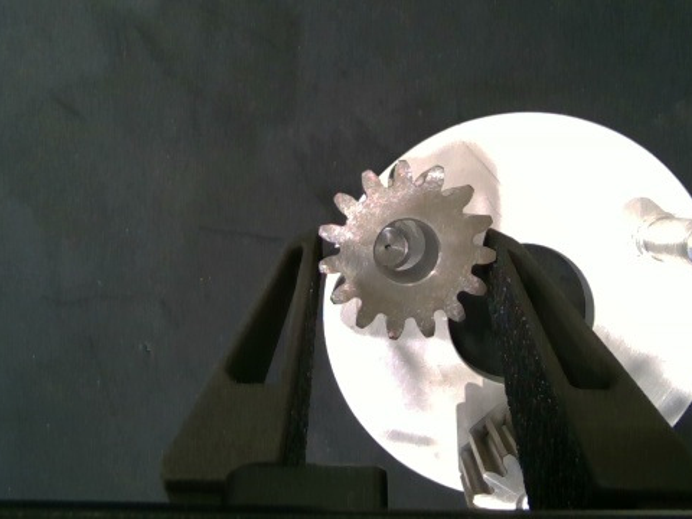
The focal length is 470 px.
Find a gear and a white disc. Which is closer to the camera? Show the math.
Gear: pixel (405, 260), depth ≈ 12.3 cm
White disc: pixel (558, 173), depth ≈ 15.4 cm
Depths: 12.3 < 15.4
Closer to the camera: gear
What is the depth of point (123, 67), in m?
0.162
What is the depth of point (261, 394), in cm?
7.4
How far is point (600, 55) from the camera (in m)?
0.158
